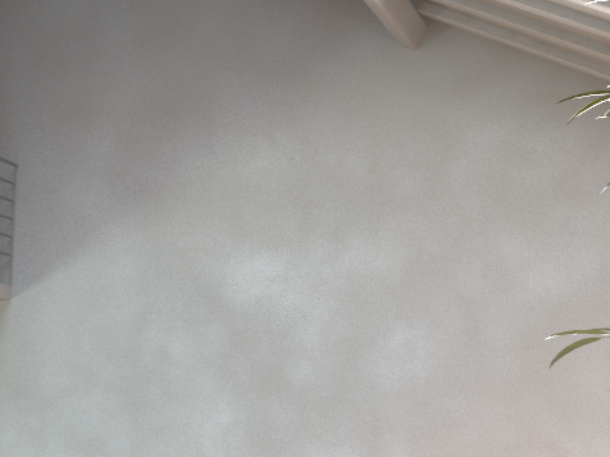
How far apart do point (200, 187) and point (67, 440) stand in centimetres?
209

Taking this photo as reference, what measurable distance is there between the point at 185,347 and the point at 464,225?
7.08ft

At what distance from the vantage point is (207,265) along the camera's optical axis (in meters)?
8.28

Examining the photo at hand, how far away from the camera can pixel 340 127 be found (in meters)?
8.11

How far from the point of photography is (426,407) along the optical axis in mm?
7513

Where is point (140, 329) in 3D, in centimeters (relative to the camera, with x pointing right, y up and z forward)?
(-119, -73, 837)

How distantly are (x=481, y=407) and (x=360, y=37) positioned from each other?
271cm

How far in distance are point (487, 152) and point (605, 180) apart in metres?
0.79

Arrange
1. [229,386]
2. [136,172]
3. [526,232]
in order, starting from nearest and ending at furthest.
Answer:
[526,232], [229,386], [136,172]

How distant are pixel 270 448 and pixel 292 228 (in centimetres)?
153

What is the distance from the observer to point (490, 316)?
7481mm

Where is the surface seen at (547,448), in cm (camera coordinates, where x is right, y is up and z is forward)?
(152, -138, 719)

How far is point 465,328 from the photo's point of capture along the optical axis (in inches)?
296

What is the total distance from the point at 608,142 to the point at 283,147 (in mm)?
2236

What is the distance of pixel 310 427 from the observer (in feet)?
25.5

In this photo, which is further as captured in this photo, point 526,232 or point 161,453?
point 161,453

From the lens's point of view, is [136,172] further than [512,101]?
Yes

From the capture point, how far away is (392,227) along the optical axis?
7837mm

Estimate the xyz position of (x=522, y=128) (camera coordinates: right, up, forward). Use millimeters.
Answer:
(1428, 649, 7650)

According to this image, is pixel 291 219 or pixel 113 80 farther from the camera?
pixel 113 80

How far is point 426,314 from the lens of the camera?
7.63m

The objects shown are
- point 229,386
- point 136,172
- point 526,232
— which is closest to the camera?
point 526,232

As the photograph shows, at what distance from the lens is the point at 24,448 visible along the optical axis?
8.52 meters
